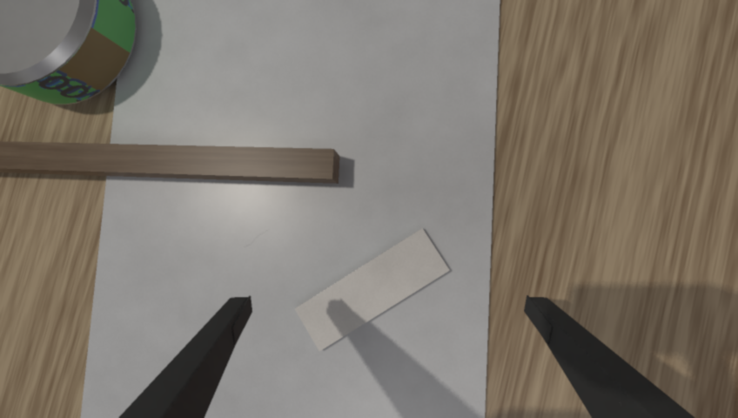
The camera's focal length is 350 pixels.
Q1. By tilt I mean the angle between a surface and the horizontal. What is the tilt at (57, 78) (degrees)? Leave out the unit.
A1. 90

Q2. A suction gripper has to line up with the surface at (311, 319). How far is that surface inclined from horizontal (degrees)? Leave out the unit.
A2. 0

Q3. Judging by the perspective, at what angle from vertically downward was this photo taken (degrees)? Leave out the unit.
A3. 7

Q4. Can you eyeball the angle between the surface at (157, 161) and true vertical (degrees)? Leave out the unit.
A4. 90

